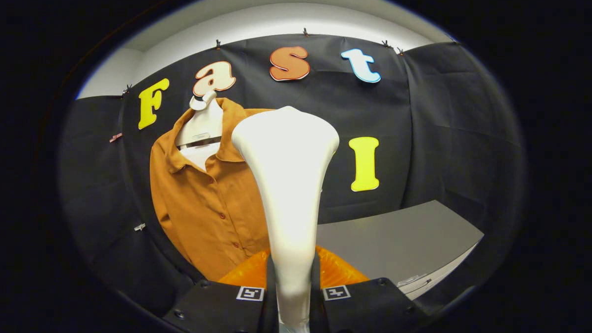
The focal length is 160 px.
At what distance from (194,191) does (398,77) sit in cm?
113.9

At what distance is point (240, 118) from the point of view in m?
0.301

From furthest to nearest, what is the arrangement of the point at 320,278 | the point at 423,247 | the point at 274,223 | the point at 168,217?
the point at 168,217, the point at 423,247, the point at 274,223, the point at 320,278

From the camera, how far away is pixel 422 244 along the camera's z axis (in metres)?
0.273

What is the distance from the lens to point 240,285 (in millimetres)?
66

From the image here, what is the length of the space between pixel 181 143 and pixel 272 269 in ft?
1.217

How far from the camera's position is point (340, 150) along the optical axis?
29.55 inches

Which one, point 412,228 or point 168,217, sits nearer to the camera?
point 168,217

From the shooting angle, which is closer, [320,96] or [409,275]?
[409,275]

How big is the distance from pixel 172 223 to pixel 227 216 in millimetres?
189

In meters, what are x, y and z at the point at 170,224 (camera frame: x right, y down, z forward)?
(-0.350, 0.177, 0.318)

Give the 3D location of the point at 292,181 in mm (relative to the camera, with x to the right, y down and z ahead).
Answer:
(-3, 13, 118)

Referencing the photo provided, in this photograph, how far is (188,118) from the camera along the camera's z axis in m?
0.312

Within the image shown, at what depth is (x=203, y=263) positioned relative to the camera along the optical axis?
32.9 centimetres

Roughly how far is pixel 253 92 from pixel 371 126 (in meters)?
0.595

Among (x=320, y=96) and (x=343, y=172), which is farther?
(x=343, y=172)

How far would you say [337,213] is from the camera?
0.834 meters

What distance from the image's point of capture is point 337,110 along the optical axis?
0.704 metres

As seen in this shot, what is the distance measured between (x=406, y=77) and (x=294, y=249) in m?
1.145

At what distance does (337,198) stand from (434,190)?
0.607 m

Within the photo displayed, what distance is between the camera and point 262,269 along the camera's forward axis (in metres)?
0.088

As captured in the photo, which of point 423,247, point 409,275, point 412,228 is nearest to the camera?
point 409,275

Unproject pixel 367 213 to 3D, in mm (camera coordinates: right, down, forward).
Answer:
(425, 314, 859)
